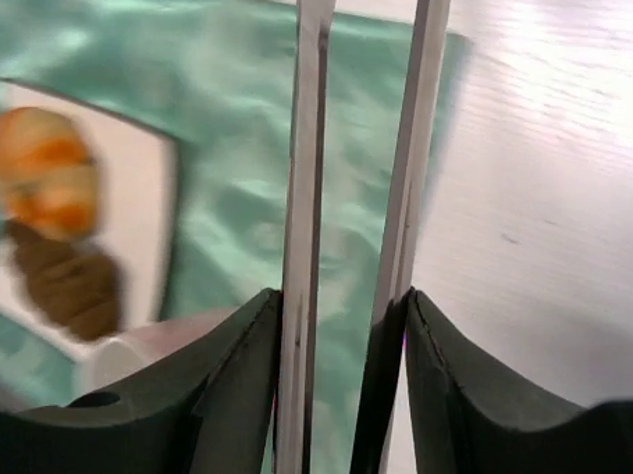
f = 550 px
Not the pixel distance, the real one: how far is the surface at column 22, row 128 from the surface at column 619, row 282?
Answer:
41.7 centimetres
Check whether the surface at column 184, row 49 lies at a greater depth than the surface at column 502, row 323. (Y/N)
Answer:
Y
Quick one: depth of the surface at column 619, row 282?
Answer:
25.1 centimetres
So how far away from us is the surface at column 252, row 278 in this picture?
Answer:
37.5 centimetres
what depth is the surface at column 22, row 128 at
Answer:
42.5 centimetres
